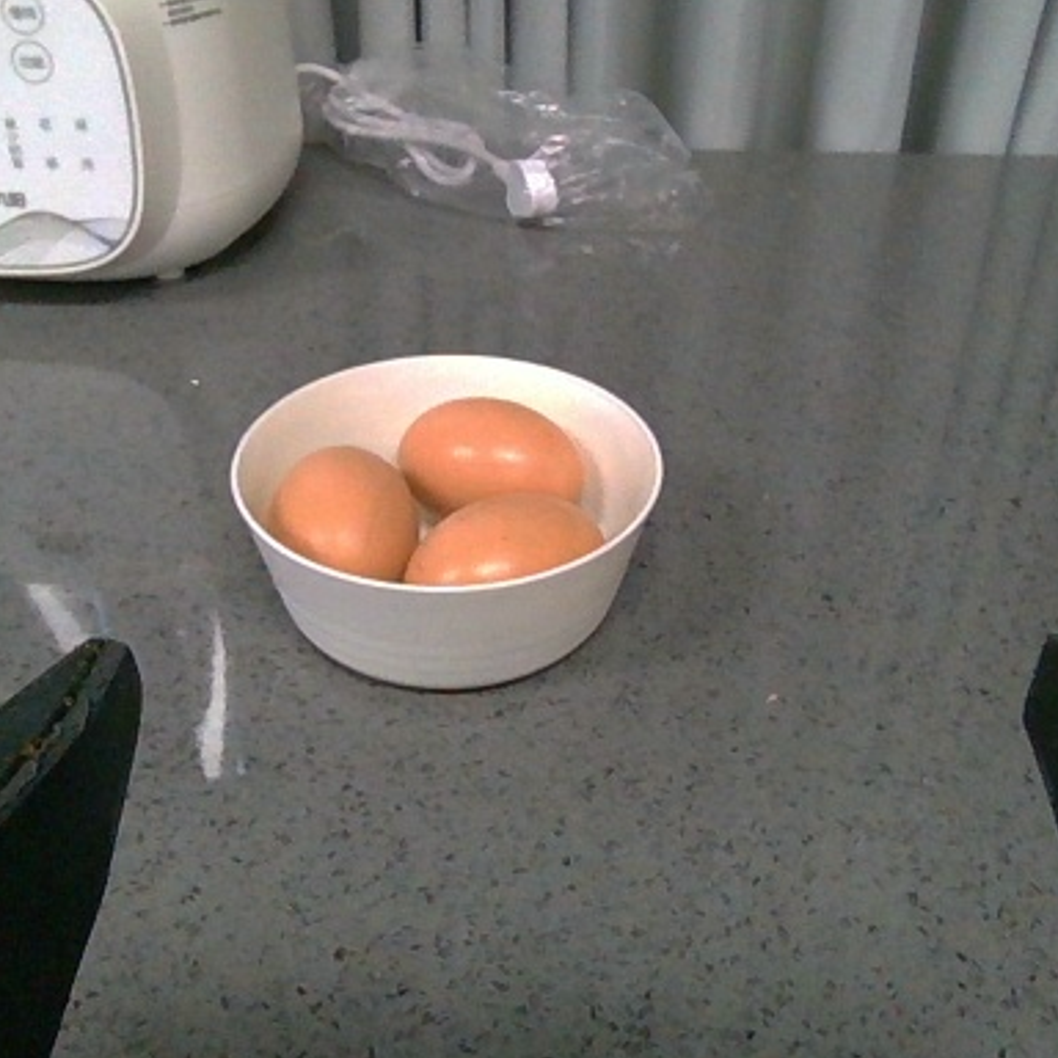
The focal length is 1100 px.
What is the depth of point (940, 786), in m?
0.266
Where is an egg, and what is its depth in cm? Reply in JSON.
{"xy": [505, 535], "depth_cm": 28.0}
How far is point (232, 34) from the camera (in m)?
0.489
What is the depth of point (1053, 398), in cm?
43.3
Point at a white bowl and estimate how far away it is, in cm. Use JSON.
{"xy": [461, 637], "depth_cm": 27.2}
